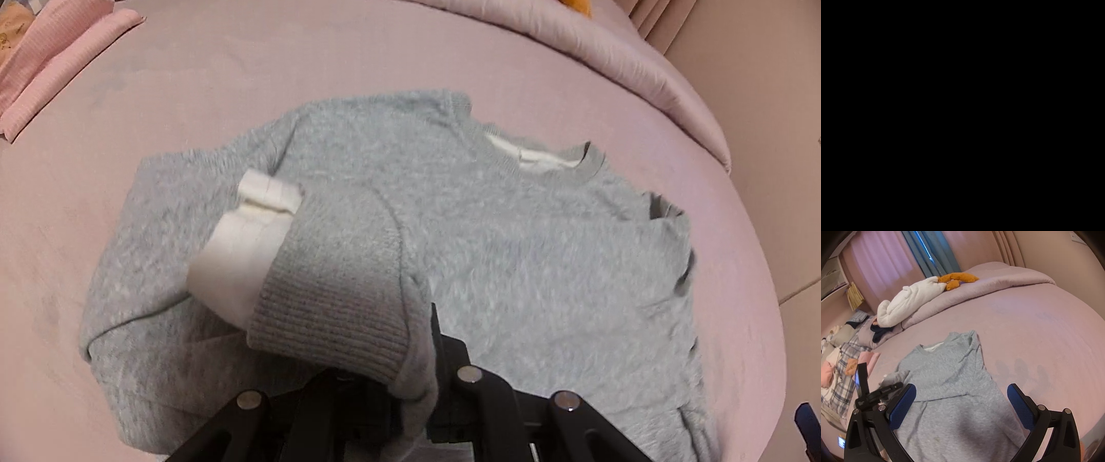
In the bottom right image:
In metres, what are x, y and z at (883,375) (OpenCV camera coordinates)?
(-0.388, 0.111, 0.424)

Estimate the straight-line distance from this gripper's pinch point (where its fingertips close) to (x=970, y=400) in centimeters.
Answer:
10.8

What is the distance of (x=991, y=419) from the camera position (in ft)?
0.57

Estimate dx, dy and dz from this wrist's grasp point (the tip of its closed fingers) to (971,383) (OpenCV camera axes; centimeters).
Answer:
(1.7, 3.1, 11.2)

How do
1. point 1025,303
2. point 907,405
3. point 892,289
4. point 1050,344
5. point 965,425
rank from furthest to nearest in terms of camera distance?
point 892,289, point 1025,303, point 1050,344, point 965,425, point 907,405

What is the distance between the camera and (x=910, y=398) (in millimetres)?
95

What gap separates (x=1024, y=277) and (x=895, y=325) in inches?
35.61

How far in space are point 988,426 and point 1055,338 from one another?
27.7 cm

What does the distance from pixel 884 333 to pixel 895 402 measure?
84.6cm

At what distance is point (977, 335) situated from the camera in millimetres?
345

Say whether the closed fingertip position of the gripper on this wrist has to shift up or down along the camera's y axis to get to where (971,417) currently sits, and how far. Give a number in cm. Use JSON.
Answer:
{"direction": "down", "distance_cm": 9.0}

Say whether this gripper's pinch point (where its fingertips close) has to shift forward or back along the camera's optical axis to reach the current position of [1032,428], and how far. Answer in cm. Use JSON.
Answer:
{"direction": "back", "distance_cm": 7.6}

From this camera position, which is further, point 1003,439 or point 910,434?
point 910,434

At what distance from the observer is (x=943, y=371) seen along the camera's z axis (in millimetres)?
299

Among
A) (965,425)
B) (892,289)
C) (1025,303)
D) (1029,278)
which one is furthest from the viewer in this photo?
(892,289)

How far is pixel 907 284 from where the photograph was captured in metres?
1.07

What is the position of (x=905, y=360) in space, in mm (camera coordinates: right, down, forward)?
(-241, 32, 414)

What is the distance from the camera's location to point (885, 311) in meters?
0.57

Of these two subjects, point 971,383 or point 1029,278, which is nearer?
point 971,383

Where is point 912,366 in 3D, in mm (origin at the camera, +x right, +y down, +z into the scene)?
(-186, 48, 373)

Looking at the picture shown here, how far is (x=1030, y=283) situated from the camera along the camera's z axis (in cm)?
45.9

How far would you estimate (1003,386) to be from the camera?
21.1 cm

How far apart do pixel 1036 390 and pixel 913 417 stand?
11.62 inches

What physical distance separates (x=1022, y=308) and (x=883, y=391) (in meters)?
0.51

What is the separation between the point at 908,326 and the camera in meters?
0.67

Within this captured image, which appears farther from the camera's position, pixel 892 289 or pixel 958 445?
pixel 892 289

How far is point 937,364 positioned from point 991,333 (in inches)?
7.53
